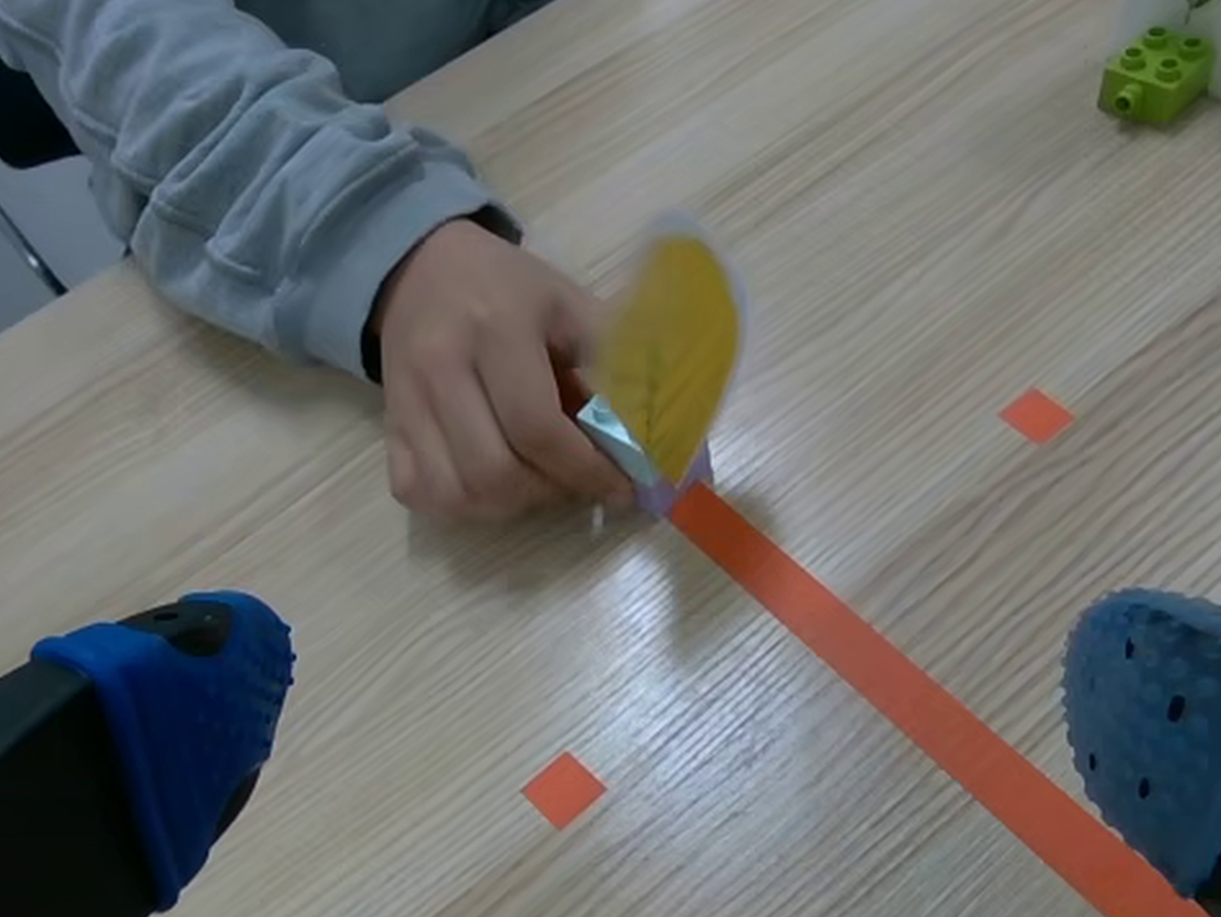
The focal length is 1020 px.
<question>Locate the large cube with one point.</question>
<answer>not in frame</answer>
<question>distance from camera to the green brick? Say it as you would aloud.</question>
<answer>three hundred ninety-four millimetres</answer>
